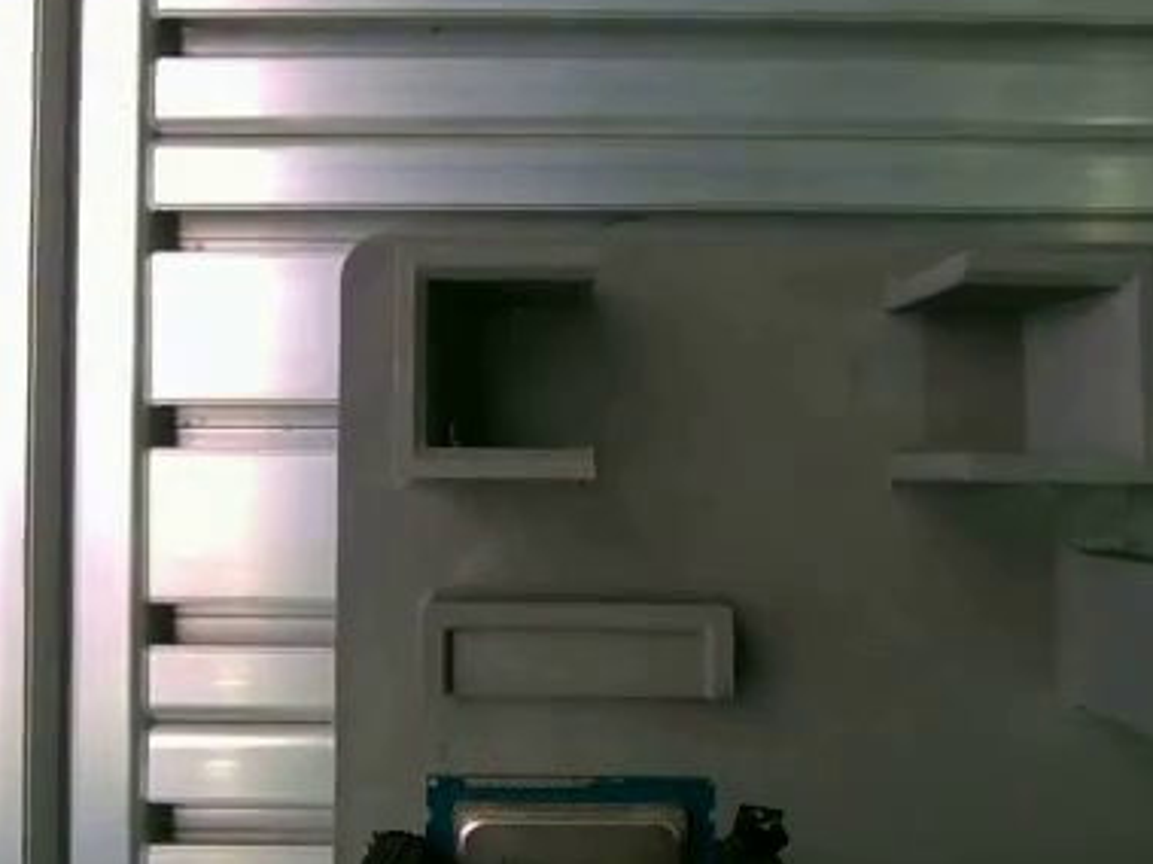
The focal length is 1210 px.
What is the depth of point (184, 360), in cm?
24.6
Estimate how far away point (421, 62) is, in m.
0.249
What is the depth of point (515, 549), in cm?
23.7
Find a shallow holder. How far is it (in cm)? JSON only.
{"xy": [1038, 345], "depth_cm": 23.1}
